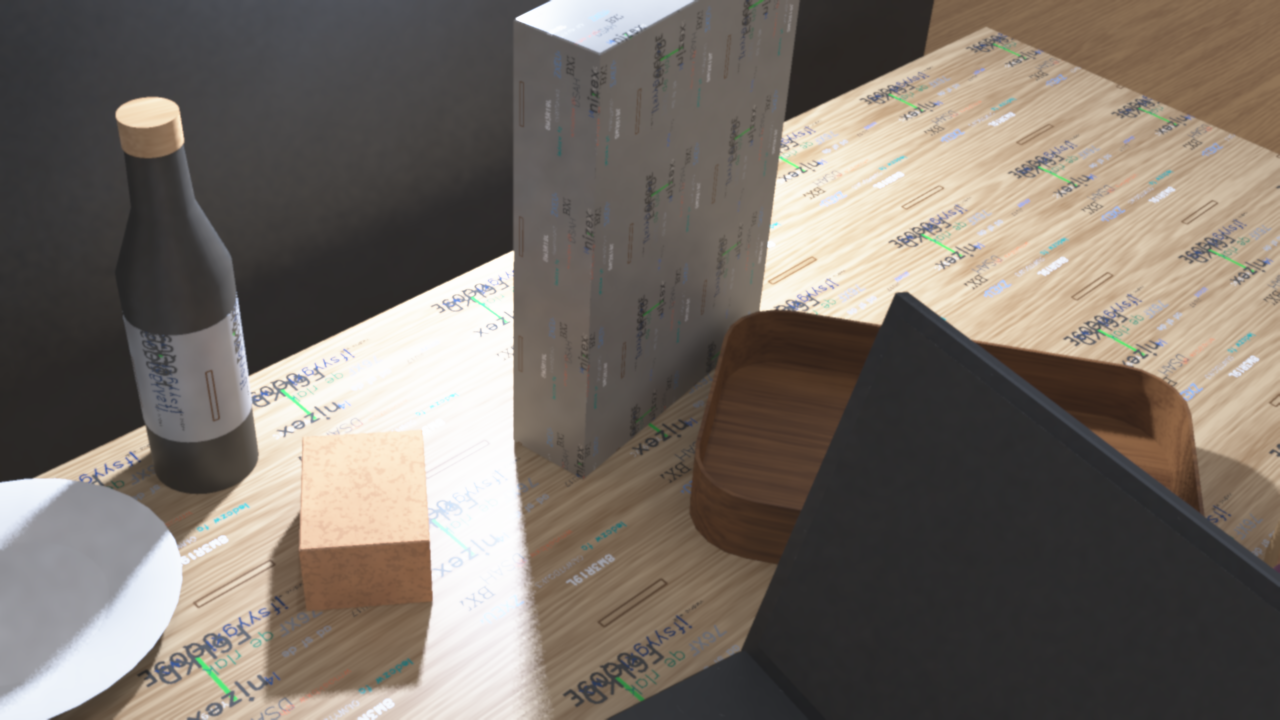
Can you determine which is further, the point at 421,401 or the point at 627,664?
the point at 421,401

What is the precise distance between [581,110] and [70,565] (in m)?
0.37

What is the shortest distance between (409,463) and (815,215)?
432mm

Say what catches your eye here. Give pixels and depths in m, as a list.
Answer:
- box [637, 206]: 0.804 m

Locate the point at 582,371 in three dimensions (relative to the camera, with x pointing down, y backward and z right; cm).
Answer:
(0.6, -83.8, -3.2)

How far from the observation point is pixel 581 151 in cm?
75.4

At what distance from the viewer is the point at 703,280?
0.91m

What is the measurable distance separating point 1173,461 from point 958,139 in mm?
404

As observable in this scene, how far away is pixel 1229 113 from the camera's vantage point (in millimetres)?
2958

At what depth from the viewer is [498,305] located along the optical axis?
1018 mm

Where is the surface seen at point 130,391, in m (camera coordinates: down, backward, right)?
(0.020, -0.973, -0.330)

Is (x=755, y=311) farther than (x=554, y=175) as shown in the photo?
Yes

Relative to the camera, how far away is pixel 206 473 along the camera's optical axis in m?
0.85

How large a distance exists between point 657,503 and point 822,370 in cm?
16.7

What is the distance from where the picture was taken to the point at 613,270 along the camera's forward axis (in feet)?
2.66

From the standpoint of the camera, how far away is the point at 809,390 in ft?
3.15

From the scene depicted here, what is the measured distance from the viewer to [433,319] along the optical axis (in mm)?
1002

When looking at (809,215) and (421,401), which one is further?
(809,215)
